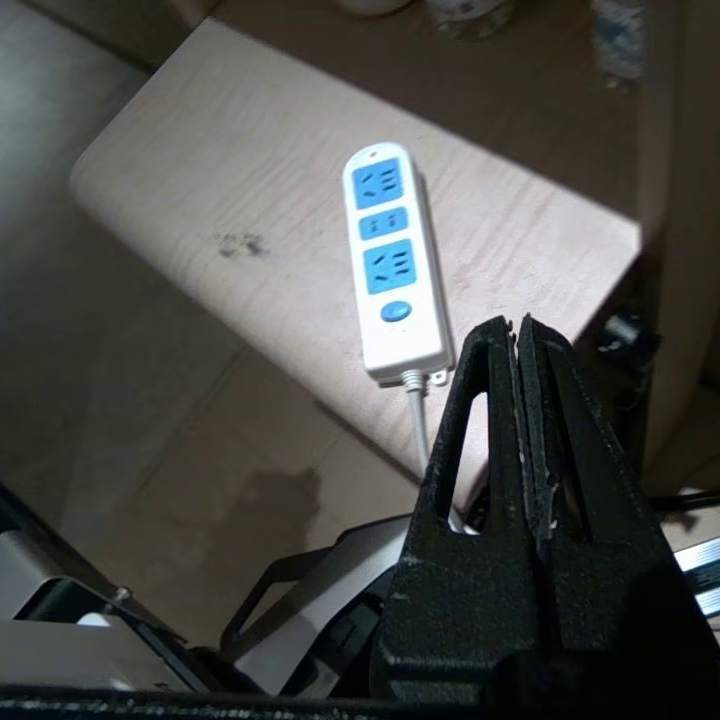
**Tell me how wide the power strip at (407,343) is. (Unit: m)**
0.055

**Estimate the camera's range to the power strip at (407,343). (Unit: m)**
0.392

